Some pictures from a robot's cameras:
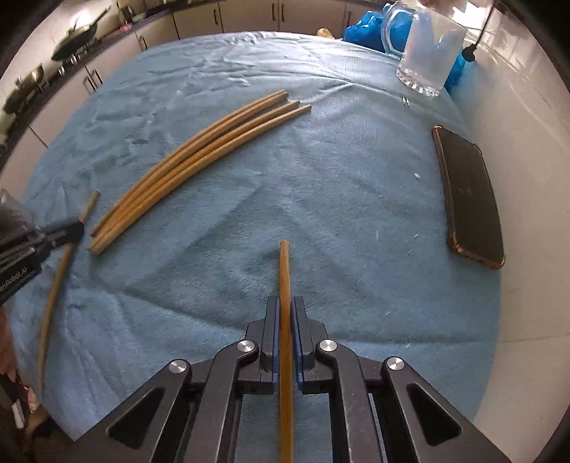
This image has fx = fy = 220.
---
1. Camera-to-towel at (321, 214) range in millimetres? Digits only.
150
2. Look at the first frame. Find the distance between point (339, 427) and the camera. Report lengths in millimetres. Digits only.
46
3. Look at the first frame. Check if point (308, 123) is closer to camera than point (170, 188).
no
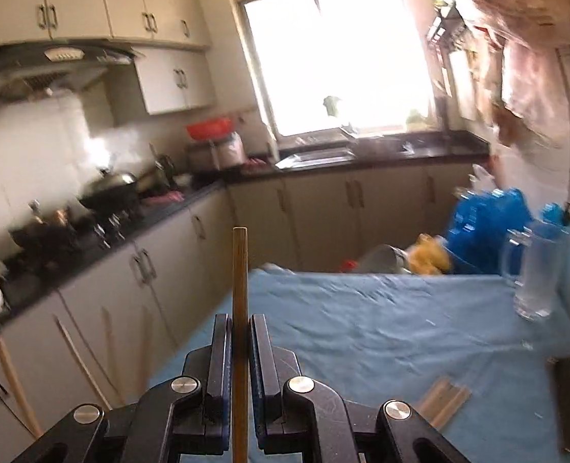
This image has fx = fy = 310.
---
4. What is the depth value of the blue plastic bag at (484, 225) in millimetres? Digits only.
708
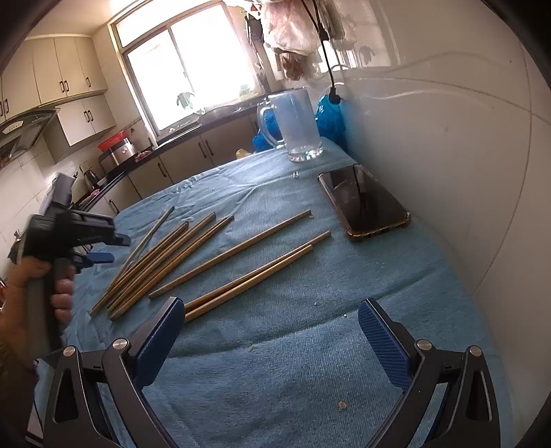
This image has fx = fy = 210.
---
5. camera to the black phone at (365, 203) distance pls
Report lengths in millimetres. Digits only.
240
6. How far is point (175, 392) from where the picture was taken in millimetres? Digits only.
135
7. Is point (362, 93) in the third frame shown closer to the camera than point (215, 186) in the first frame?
no
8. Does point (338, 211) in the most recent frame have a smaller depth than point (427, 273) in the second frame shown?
yes
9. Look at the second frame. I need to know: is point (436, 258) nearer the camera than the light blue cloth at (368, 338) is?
no
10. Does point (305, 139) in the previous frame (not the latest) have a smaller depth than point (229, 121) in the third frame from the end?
no
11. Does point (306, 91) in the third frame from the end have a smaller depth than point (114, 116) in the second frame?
yes
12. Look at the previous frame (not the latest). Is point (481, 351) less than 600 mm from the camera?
yes
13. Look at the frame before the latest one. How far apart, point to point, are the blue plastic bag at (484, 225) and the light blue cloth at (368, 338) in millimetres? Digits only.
493
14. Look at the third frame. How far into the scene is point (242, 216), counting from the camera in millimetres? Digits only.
317
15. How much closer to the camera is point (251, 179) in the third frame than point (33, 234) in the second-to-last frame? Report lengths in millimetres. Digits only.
480
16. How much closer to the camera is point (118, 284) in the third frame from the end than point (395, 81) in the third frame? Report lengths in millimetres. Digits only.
118
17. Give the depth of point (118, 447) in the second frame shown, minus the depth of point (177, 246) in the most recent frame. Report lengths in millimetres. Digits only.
-250
